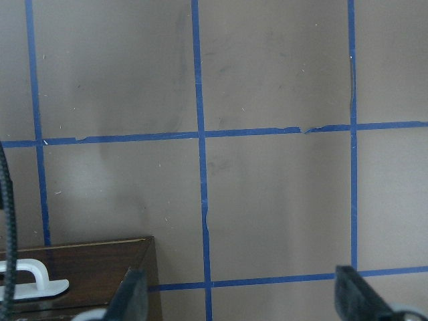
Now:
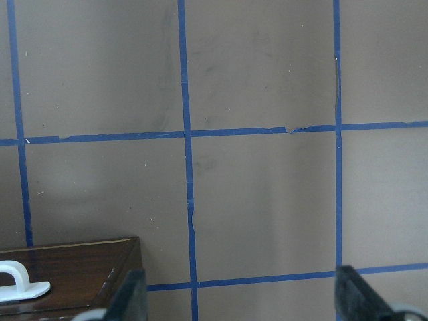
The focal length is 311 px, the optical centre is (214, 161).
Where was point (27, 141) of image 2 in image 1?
[45, 142]
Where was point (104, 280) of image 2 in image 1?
[121, 279]
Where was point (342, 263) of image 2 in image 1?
[357, 264]
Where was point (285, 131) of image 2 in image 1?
[299, 131]
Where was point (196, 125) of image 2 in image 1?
[210, 125]
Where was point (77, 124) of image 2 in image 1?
[93, 125]
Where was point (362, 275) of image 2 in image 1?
[378, 276]
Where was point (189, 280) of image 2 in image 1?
[203, 280]
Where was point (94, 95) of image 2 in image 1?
[110, 97]
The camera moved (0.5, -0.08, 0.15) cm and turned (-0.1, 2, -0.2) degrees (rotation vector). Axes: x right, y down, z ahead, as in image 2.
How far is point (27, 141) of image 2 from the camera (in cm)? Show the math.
Match in image 1: (45, 142)
Lens distortion: small
Corrected for the turn = (45, 142) rotated by (0.1, -2, 0.2) degrees = (31, 140)
Parallax in x = 31 - 27 = 4 px, too small to triangulate
Depth by eye ≈ 45.5 cm
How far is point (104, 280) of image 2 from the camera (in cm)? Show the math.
Match in image 1: (121, 279)
Lens distortion: small
Corrected for the turn = (121, 279) rotated by (0.1, -2, 0.2) degrees = (109, 279)
Parallax in x = 109 - 104 = 5 px, too small to triangulate
Depth by eye ≈ 34.2 cm
